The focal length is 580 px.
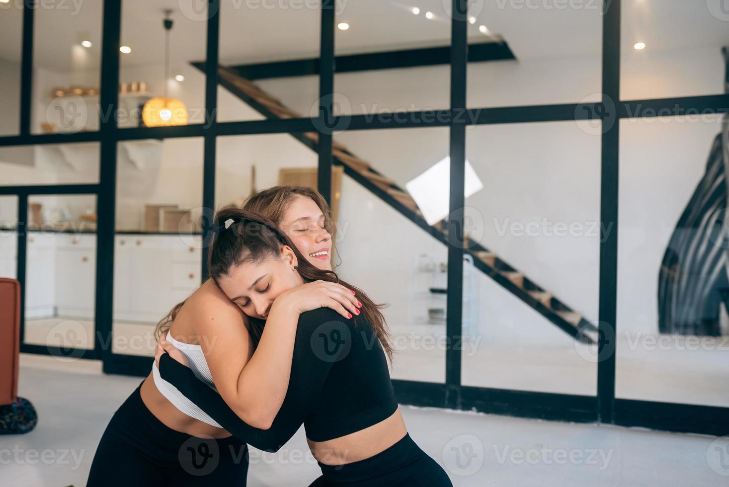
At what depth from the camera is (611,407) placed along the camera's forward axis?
11.7ft

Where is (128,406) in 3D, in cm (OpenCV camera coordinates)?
(-69, 48, 168)

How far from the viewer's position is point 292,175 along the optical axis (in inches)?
171

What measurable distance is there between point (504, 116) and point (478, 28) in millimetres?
652

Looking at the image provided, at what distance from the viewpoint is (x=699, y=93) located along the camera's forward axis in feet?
11.4

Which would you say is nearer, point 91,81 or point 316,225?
point 316,225

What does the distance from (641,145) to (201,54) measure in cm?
330

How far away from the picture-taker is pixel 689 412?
3.42 meters

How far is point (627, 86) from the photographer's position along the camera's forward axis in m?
3.60

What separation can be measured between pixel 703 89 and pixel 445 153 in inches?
63.0

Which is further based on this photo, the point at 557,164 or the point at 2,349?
the point at 557,164

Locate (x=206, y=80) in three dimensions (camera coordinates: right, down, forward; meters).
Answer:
(-1.24, -1.28, 4.52)

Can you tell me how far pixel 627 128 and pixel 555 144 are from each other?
43 centimetres

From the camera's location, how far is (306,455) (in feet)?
9.71

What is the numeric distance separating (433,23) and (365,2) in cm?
53

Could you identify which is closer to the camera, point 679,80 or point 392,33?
point 679,80

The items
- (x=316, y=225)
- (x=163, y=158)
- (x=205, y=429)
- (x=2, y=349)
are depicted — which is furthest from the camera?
(x=163, y=158)

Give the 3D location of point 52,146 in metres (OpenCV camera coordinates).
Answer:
(-2.75, -0.85, 5.07)

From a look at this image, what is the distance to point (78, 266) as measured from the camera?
16.5ft

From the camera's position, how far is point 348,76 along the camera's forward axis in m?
4.20

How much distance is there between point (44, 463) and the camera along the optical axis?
108 inches

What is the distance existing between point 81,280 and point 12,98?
182 centimetres

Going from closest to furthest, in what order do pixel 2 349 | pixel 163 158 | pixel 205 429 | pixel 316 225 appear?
pixel 205 429 < pixel 316 225 < pixel 2 349 < pixel 163 158
